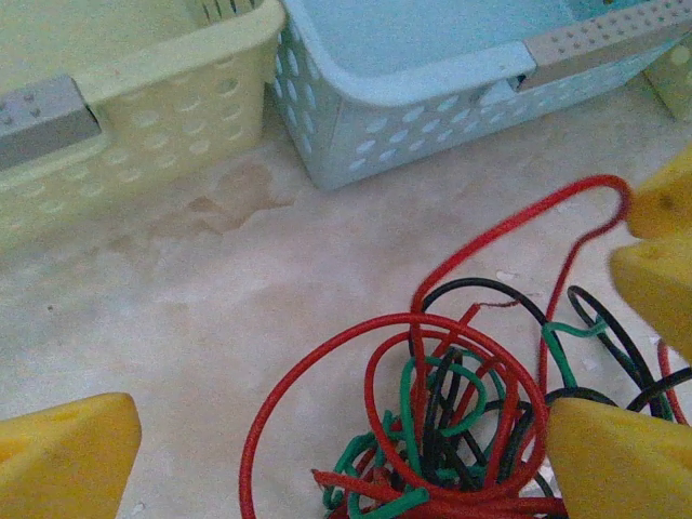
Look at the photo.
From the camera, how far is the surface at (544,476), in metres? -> ~0.174 metres
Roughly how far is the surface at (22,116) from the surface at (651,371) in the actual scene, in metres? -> ~0.257 metres
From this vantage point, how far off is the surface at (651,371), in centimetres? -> ~19.6 centimetres
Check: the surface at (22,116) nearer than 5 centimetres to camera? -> nope
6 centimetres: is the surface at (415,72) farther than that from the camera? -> yep
